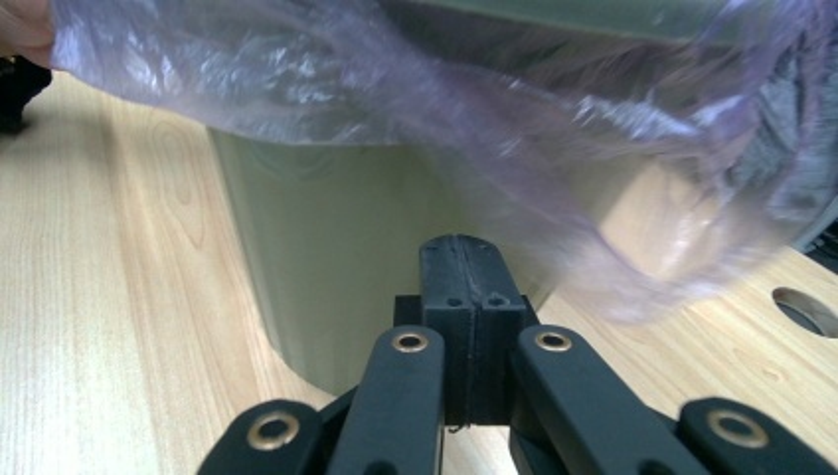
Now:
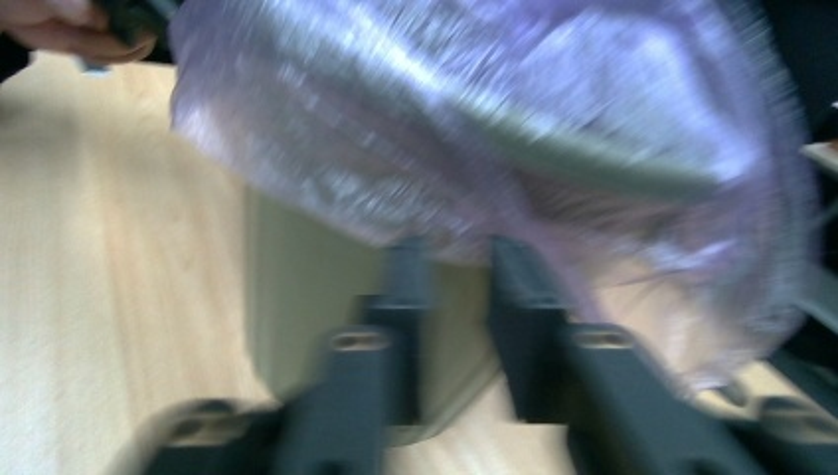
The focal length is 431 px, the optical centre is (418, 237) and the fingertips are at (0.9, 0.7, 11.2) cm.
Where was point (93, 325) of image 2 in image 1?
[108, 311]
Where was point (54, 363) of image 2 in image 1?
[72, 349]
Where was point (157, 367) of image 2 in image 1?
[172, 344]
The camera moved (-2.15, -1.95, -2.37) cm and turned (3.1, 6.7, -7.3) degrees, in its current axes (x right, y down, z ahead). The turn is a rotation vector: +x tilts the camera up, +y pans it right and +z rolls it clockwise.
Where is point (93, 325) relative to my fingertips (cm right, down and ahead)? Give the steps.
Match in image 1: (108, 311)
Lens distortion: small
Corrected for the turn = (108, 311) rotated by (-3.1, -6.7, 7.3) degrees = (11, 296)
Disparity in x = 11 - 93 = -82 px
Pixels from centre = 11 - 418 = -407 px
Depth = (focal length · move right - pixels from centre · move ahead) / disparity = (431 · (-2.15) - (-407) · (-2.37)) / (-82) = (-926.65 - 964.59) / (-82) = -1891.24 / (-82) = 23.1 cm
Right of the camera ≈ -17.6 cm
Down from the camera ≈ 4.8 cm
From the fingertips = (right, down, depth) - fingertips = (-17.6, 4.8, 23.1) - (0.9, 0.7, 11.2) = (-18.5, 4.1, 11.9) cm
Would the fingertips close on that exact spot? no
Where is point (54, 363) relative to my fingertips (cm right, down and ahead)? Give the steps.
Match in image 1: (72, 349)
Lens distortion: small
Corrected for the turn = (72, 349) rotated by (-3.1, -6.7, 7.3) degrees = (-41, 334)
Disparity in x = -41 - 54 = -95 px
Pixels from centre = -41 - 418 = -459 px
Depth = (focal length · move right - pixels from centre · move ahead) / disparity = (431 · (-2.15) - (-459) · (-2.37)) / (-95) = (-926.65 - 1087.83) / (-95) = -2014.48 / (-95) = 21.2 cm
Right of the camera ≈ -18.1 cm
Down from the camera ≈ 6.3 cm
From the fingertips = (right, down, depth) - fingertips = (-18.1, 6.3, 21.2) - (0.9, 0.7, 11.2) = (-19.0, 5.6, 10.0) cm
Would the fingertips close on that exact spot? no
